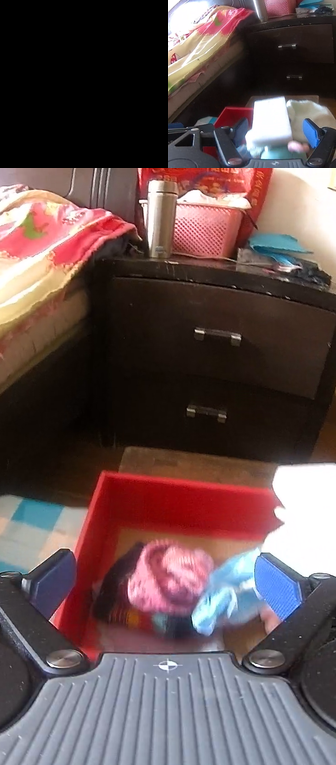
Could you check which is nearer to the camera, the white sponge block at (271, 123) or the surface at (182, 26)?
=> The white sponge block at (271, 123).
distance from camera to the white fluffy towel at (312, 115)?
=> 0.249 meters.
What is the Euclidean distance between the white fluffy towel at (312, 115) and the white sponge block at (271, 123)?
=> 0.104 meters.
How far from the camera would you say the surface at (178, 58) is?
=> 0.664 meters.
